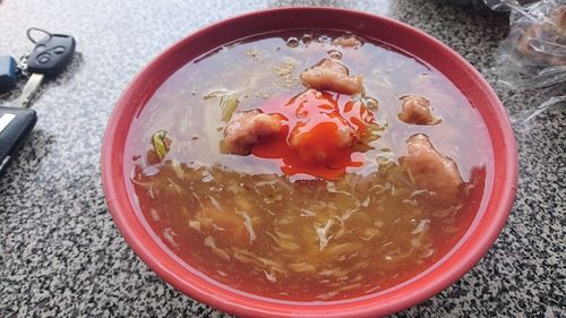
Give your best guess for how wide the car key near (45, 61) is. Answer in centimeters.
3.2 cm.

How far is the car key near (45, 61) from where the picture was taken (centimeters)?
48.0 cm.

